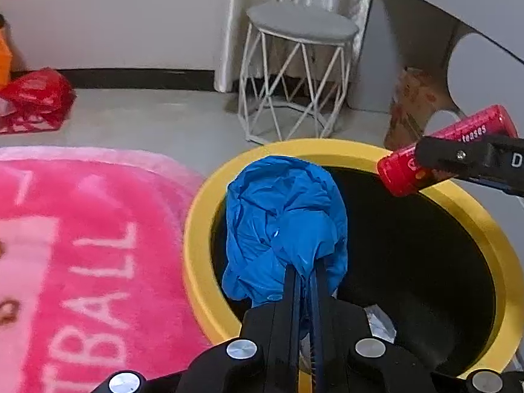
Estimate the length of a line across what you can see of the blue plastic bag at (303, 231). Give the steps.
True size ≈ 4.5 cm
Edge pixels: (227, 231), (347, 231)
Size in the image = 347 − 227 = 120 px
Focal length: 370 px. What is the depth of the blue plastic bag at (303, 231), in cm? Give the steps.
Distance = focal length × true size / size in the image = 370 × 4.5 / 120 = 13.9 cm
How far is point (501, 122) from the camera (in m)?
0.188
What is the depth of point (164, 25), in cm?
128.8
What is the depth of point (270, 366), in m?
0.076
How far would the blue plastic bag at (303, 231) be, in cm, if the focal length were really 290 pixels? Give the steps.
Distance = focal length × true size / size in the image = 290 × 4.5 / 120 = 10.9 cm
